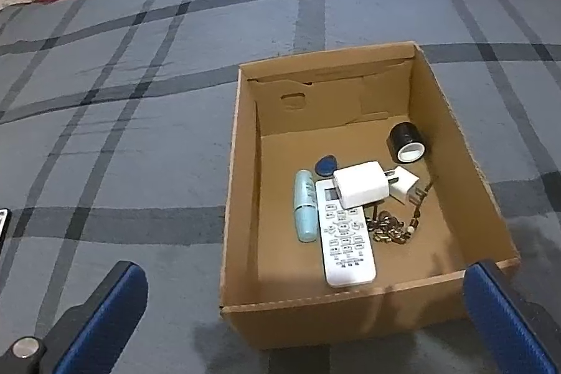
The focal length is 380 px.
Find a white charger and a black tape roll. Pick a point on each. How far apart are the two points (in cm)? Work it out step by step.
White charger: at (362, 183), depth ≈ 39.1 cm
Black tape roll: at (408, 143), depth ≈ 43.6 cm
Offset in the image plane ≈ 7.6 cm
Depth offset = 43.6 - 39.1 = 4.5 cm
Distance = √(offset in the image plane² + depth offset²) = √(7.6² + 4.5²) = 8.8 cm
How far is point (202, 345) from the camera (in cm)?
33.1
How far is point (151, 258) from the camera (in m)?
0.41
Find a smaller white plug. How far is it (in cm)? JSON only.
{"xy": [405, 186], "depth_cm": 40.4}
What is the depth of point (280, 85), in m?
0.47
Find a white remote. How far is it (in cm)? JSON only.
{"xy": [346, 241], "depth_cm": 37.0}
